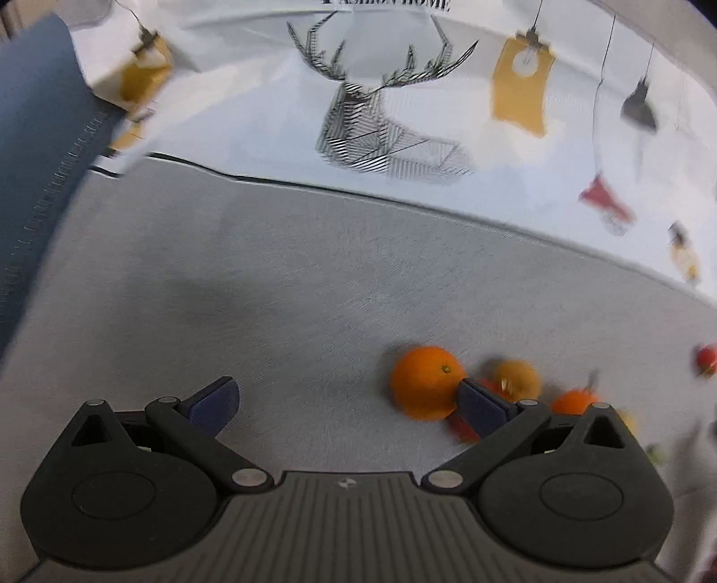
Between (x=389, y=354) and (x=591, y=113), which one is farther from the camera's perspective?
(x=591, y=113)

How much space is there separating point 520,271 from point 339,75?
0.237m

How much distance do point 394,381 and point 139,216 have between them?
201mm

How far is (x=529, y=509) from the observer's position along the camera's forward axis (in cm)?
4.6

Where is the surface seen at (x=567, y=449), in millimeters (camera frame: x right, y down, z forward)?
(52, 36, 62)

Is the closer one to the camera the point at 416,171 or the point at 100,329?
the point at 100,329

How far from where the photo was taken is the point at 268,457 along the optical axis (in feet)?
0.513

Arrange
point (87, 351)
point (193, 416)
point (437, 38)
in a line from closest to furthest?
point (193, 416) → point (87, 351) → point (437, 38)

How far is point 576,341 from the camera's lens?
7.55 inches

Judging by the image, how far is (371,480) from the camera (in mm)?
60

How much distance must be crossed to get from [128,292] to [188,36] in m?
0.272

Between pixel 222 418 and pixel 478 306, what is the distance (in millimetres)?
159

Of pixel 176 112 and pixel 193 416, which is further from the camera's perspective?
pixel 176 112

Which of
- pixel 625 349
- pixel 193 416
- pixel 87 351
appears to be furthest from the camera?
pixel 625 349

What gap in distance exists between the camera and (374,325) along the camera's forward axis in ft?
0.623

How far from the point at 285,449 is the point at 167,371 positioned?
8.0cm

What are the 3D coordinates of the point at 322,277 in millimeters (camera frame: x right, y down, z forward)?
(-16, -13, 199)

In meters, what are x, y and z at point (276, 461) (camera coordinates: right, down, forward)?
(-0.038, 0.084, 0.156)

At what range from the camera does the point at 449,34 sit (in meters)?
0.228

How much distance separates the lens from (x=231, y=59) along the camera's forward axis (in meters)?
0.266

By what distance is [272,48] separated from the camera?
26.5cm

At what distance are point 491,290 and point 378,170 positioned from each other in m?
0.120

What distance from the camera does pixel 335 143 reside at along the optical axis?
0.790 ft
